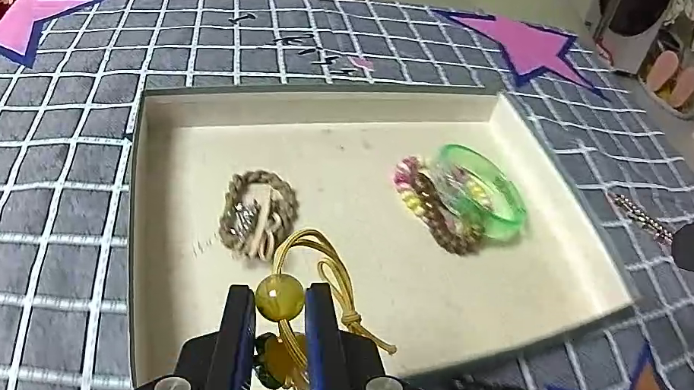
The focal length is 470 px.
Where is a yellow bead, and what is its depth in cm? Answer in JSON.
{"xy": [277, 297], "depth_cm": 12.2}
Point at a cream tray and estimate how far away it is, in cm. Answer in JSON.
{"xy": [337, 143], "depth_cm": 33.7}
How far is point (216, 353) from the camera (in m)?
0.09
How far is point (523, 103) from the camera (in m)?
0.41
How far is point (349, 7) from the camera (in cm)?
51.3
